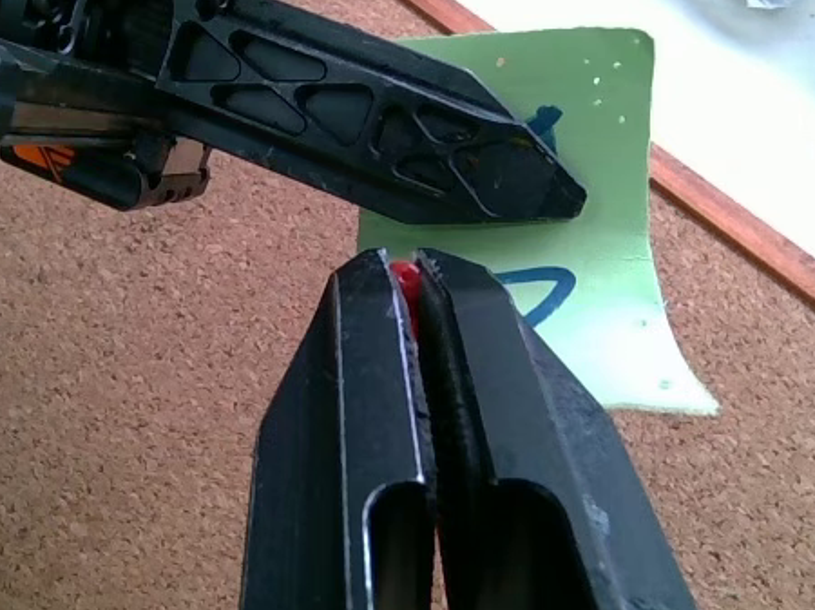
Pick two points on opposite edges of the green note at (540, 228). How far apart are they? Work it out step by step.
Physical size: about 5.1 cm
Opposite edges: (357, 241), (650, 221)
Size in pixels = sqrt((650 - 357)^2 + (241 - 221)^2) = 294 px
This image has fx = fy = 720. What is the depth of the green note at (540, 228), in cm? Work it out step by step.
Distance from the camera = focal length * physical size / size in pixels = 720 * 5.1 / 294 = 12.5 cm
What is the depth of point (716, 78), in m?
0.301
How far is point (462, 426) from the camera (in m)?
0.065
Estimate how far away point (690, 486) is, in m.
0.186
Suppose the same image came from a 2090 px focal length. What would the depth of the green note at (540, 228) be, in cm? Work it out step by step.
Distance from the camera = focal length * physical size / size in pixels = 2090 * 5.1 / 294 = 36.3 cm
